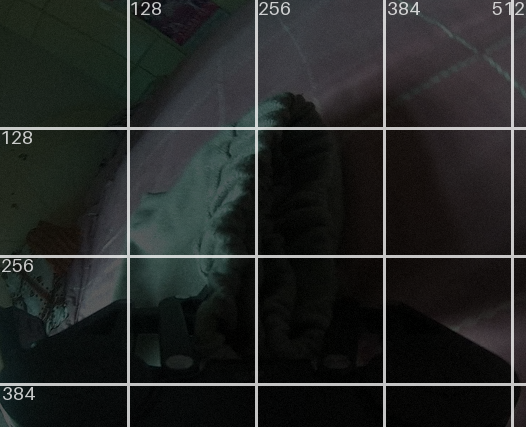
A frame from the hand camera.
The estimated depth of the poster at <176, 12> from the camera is 132.9cm.
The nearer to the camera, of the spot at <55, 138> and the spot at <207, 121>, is the spot at <207, 121>.
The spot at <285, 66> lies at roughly 30.0cm from the camera.
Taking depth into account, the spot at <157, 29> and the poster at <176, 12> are 18.6cm apart.
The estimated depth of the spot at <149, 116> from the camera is 97.9cm.
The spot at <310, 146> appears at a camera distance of 13.4cm.
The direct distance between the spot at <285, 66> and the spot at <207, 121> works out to 16.0cm.
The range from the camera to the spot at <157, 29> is 140.5cm.
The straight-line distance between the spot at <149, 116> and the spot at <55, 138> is 77.0cm.
